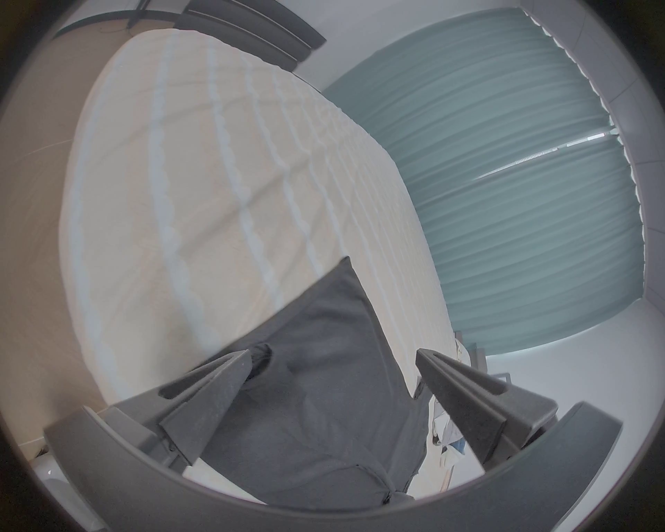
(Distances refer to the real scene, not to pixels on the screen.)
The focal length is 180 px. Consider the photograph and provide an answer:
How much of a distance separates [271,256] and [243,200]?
6.6 centimetres

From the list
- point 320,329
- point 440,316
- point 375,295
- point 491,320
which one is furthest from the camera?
point 491,320

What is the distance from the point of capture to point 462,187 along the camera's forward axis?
3.718 ft

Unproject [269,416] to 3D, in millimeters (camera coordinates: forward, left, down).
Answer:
(126, 54, 133)

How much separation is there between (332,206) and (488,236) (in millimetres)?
1434

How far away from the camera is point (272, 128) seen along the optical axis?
0.236 metres

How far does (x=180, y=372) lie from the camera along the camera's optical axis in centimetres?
9.4

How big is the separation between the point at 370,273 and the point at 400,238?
329 millimetres

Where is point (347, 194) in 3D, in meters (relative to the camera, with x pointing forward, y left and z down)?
(0.364, -0.034, -0.151)

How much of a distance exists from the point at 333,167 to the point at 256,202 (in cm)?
23.8

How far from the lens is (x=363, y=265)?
0.335 m

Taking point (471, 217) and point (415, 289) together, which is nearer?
point (415, 289)

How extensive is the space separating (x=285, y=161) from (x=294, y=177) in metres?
0.028

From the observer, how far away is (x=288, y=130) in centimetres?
26.8

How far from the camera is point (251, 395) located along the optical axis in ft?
0.406

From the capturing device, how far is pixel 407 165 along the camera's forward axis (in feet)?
4.412

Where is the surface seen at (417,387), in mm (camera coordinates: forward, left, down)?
(398, -232, 326)

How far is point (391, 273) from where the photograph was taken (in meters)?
0.436

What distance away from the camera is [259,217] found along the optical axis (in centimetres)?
18.4

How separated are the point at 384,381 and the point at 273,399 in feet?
0.708

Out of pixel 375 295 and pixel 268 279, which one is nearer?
pixel 268 279

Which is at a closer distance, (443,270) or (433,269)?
(433,269)

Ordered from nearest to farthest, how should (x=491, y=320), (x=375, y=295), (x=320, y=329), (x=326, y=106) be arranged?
1. (x=320, y=329)
2. (x=375, y=295)
3. (x=326, y=106)
4. (x=491, y=320)
